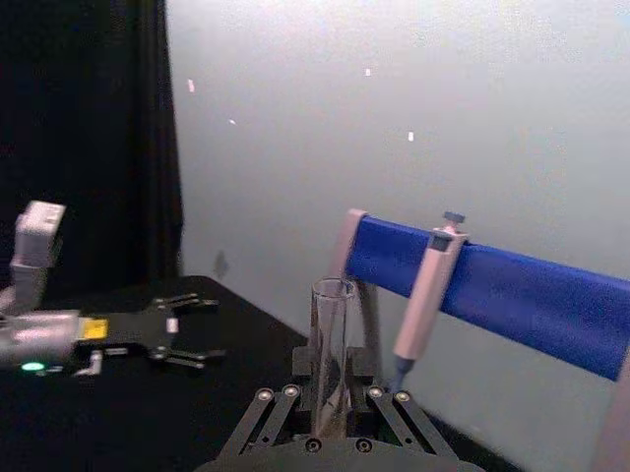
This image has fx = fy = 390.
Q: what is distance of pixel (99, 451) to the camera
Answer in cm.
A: I'd say 41.7 cm.
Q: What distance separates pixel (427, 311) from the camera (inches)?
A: Somewhere near 13.3 in.
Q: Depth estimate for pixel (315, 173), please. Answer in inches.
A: The camera is 25.2 in from pixel (315, 173).
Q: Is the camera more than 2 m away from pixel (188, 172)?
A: no
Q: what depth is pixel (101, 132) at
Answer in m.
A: Maybe 0.892 m.
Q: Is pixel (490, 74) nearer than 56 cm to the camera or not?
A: yes
